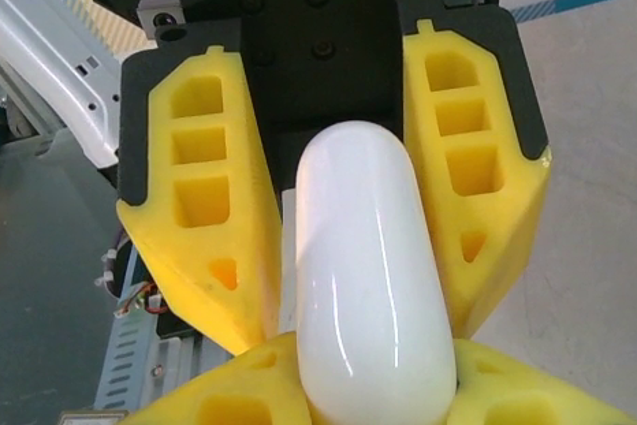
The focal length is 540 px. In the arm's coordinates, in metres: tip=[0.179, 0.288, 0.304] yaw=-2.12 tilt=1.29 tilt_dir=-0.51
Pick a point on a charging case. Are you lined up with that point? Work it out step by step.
Charging case: at (373, 293)
Going straight down, the gripper lands at: (378, 372)
Error right in the picture ≈ 0.005 m
Error up in the picture ≈ -0.005 m, ignoring height (the point only appears above the landing spot because of the viewpoint)
Picture right, in the arm's axes = (cos(yaw), sin(yaw)) = (cos(-2.12), sin(-2.12)) = (-0.522, -0.853)
Picture up, in the arm's axes = (-sin(yaw), cos(yaw)) = (0.853, -0.522)
Move = error right × picture right + error up × picture up = 0.005 × (-0.522, -0.853) + (-0.005) × (0.853, -0.522) = (-0.007, -0.002) m
New position = tip + move = (0.179, 0.288) + (-0.007, -0.002) = (0.172, 0.286) m
Distance to move = √((-0.007)² + (-0.002)²) = 0.007 m
Lined up (within 0.02 m)? 0.007 < 0.02, so yes
